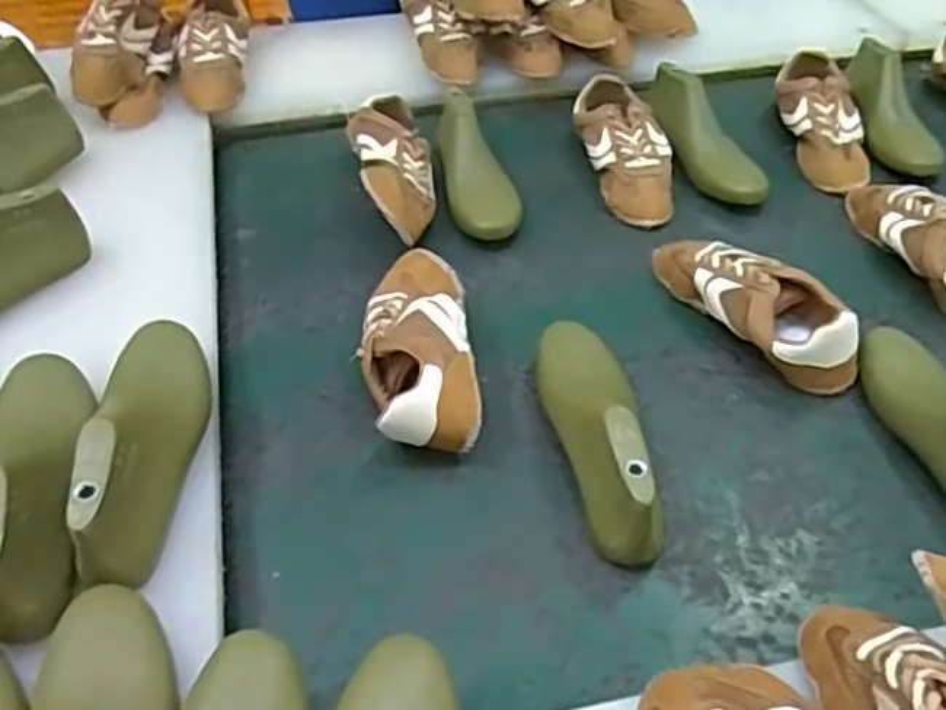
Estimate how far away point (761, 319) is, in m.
0.812
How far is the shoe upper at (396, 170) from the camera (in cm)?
98.5
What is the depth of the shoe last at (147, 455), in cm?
64.6
